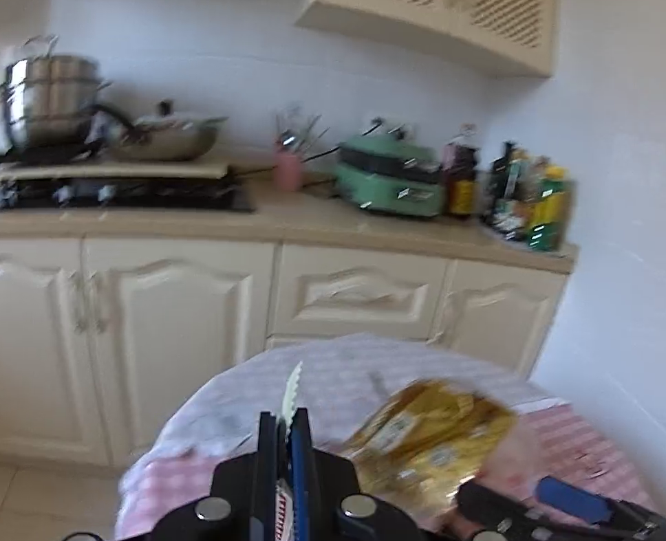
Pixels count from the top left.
**The beige worktop @ x=137, y=222 or the spot at x=277, y=135, farther from camera? Return JSON.**
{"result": "spot at x=277, y=135"}

**The spot at x=506, y=520 or the spot at x=20, y=119, farther from camera? Return JSON.**
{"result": "spot at x=20, y=119"}

**The spot at x=489, y=89 or the spot at x=22, y=471, farther from camera? Return JSON.**
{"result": "spot at x=489, y=89"}

**how about the spot at x=396, y=66, is it farther than 200 centimeters from the camera
Return JSON.**
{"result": false}

**What's the length of the vector from the spot at x=22, y=471 to the beige worktop @ x=137, y=222? Report lengths in cm. Return JSON.**
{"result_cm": 89}

**depth of the spot at x=426, y=123
Report lengths in cm. Return JSON.**
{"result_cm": 140}

